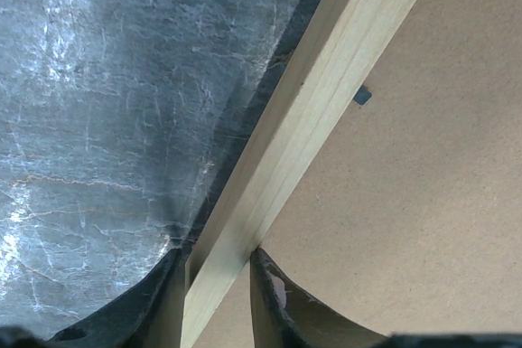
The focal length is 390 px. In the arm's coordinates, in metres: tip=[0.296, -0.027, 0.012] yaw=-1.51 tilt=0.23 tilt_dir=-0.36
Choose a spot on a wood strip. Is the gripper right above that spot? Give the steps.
Wood strip: pixel (357, 19)
Where the gripper would land: (216, 256)
Offset right in the picture ≈ 0.034 m
Offset up in the picture ≈ 0.084 m
Picture right, in the arm's axes = (cos(yaw), sin(yaw)) = (cos(-1.51), sin(-1.51)) = (0.061, -0.998)
Picture up, in the arm's axes = (-sin(yaw), cos(yaw)) = (0.998, 0.061)
Move = offset right * picture right + offset up * picture up = 0.034 * (0.061, -0.998) + 0.084 * (0.998, 0.061) = (0.086, -0.029) m
New position = tip + move = (0.296, -0.027) + (0.086, -0.029) = (0.382, -0.056) m
Length of the move = sqrt(0.086^2 + (-0.029)^2) = 0.091 m
Lined up (within 0.02 m)? 0.091 >= 0.02, so no
